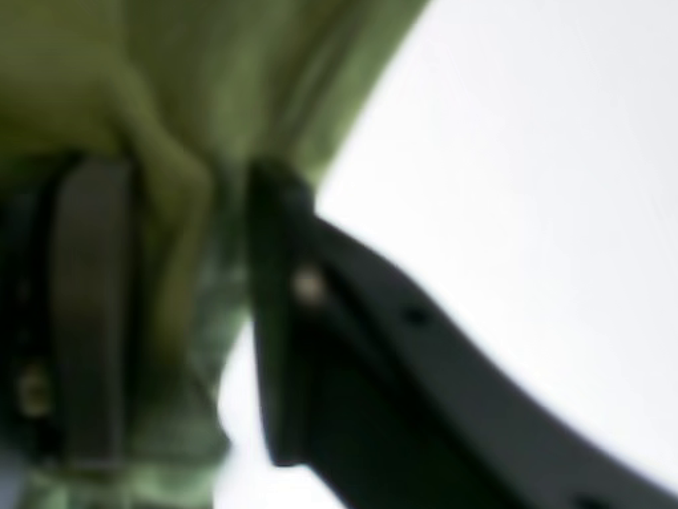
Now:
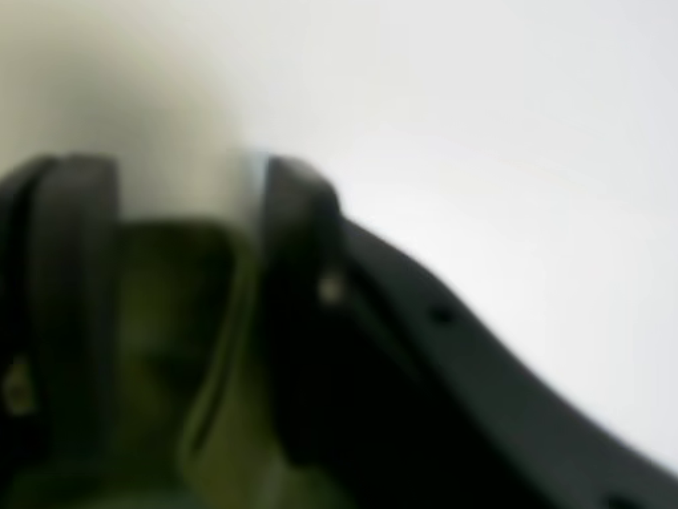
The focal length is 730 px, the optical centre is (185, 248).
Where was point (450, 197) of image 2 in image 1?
out of view
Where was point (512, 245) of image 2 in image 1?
out of view
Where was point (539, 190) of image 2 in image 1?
out of view
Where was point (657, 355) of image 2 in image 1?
out of view
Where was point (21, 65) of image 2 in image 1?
out of view
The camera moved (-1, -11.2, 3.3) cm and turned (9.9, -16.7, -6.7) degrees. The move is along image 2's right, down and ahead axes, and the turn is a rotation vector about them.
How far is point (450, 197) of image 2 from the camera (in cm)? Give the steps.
Match in image 1: out of view, so can't triangulate
Depth by eye: about 12.5 cm
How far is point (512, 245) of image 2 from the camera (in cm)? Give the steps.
Match in image 1: out of view, so can't triangulate
Depth by eye: about 12.4 cm
